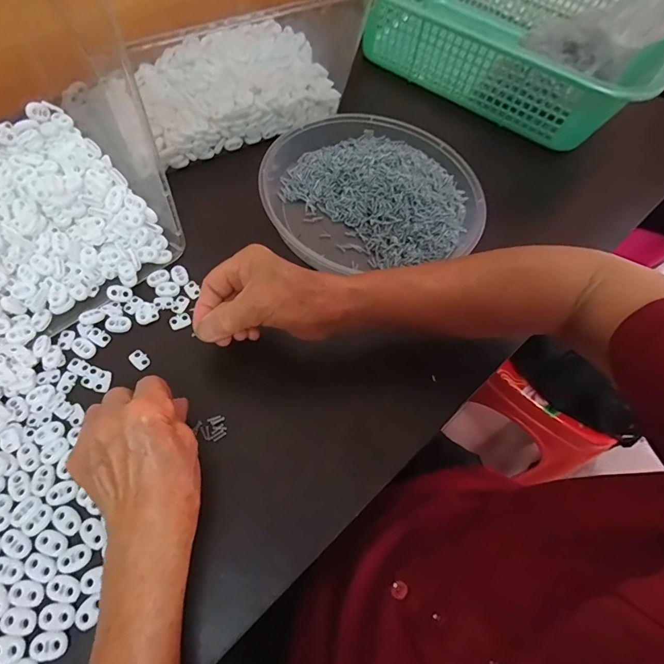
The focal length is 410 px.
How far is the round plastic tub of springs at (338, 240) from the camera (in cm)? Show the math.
Opposite edges: (259, 194), (484, 195)
Physical size ≈ 24.8 cm
Size in the image = √((484 − 259)² + (195 − 194)²) = 225 px
Distance = focal length × physical size ÷ size in the image = 410 × 24.8 ÷ 225 = 45.2 cm
